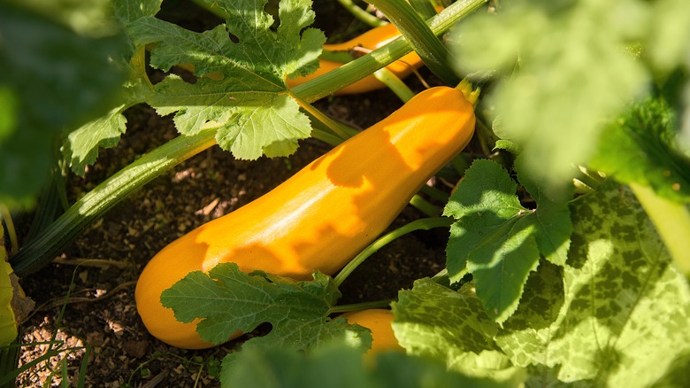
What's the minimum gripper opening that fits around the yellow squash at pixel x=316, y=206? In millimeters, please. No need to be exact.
around 61 mm
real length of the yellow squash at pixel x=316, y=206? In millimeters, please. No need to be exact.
around 235 mm
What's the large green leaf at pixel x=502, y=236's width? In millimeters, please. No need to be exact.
around 83 mm
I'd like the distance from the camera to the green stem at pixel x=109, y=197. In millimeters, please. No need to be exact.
around 652 mm
